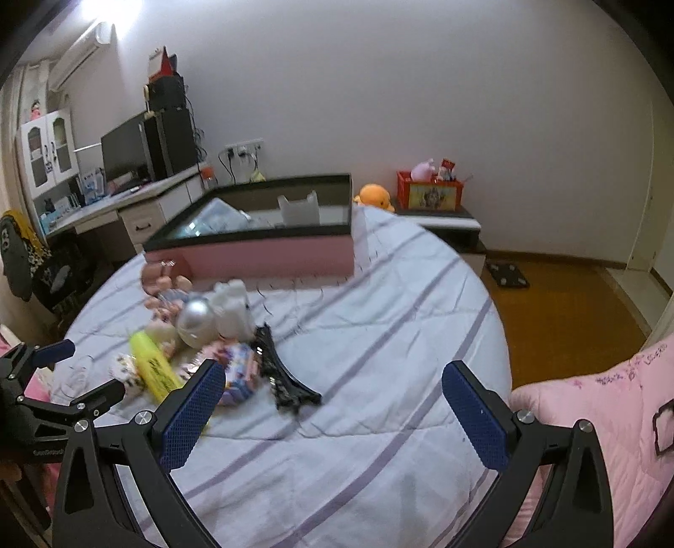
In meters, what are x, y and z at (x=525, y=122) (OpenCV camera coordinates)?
(1.158, -0.999, 0.977)

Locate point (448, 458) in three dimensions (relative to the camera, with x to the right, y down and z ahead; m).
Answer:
(0.070, 0.100, 0.119)

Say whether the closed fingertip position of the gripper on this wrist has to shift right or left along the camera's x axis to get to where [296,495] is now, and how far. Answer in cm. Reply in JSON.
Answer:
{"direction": "left", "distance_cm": 2.1}

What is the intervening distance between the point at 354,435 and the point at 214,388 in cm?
9.2

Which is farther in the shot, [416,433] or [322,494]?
[416,433]

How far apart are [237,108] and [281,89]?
0.271 m

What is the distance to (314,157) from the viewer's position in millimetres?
1296

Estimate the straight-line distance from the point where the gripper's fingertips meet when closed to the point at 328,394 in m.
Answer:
0.053

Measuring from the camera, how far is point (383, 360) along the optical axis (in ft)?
0.613

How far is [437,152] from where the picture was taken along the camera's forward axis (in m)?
1.212

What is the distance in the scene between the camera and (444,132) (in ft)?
3.726

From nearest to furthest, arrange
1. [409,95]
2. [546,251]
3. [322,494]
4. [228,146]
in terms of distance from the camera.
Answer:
[322,494], [409,95], [228,146], [546,251]

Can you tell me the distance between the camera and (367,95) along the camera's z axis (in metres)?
1.058

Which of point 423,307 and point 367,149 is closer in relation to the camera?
point 423,307

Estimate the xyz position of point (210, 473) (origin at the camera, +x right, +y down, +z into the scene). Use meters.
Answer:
(-0.075, 0.115, 0.119)

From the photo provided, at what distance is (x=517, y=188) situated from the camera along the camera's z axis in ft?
4.093

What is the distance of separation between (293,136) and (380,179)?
53.9 centimetres

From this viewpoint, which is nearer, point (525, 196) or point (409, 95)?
point (409, 95)

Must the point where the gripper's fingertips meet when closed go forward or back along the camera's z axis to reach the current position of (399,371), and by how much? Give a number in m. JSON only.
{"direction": "forward", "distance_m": 0.048}

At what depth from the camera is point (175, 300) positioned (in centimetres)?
21.1

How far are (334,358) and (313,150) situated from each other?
134.8 cm

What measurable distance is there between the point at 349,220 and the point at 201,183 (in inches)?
53.73

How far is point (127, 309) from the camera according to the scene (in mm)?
258

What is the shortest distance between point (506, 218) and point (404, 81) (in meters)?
1.068

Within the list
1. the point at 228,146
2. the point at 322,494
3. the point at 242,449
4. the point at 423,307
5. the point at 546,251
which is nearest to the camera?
the point at 322,494

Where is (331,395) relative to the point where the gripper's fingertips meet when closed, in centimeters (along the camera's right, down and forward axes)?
(-0.1, 3.6, 3.8)

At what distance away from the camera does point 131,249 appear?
5.940 feet
